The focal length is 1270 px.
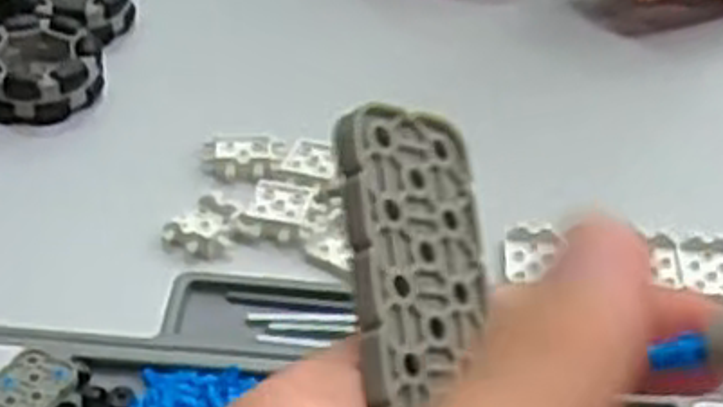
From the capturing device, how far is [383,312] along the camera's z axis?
193 millimetres

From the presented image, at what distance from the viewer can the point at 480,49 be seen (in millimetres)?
682

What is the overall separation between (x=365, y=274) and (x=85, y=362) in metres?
0.307

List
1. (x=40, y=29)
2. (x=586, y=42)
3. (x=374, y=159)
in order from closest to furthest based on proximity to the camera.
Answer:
(x=374, y=159), (x=40, y=29), (x=586, y=42)

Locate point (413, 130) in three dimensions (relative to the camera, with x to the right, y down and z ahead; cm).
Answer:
(0.9, -1.2, 21.1)

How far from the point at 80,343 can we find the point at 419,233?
12.40 inches

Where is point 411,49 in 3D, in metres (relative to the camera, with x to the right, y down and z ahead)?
(0.027, -0.082, 0.677)

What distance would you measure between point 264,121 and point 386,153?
428 millimetres

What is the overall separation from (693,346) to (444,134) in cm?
5.7

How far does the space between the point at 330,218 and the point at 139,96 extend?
14.0 cm

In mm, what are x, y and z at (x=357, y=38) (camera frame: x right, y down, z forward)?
(-2, -88, 681)

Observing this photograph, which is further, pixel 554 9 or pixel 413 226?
pixel 554 9

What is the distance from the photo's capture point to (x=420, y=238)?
0.672ft

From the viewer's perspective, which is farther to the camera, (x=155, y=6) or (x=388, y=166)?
(x=155, y=6)

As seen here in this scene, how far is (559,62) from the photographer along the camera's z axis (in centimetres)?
67.9

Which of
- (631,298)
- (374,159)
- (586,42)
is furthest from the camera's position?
(586,42)

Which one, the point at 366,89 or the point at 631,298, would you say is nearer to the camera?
the point at 631,298

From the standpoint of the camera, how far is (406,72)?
2.185 ft

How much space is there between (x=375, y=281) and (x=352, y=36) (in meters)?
0.498

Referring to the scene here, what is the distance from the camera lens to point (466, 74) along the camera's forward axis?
2.197 feet

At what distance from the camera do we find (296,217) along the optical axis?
1.790 ft

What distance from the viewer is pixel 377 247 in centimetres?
19.7

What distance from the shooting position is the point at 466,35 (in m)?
0.689
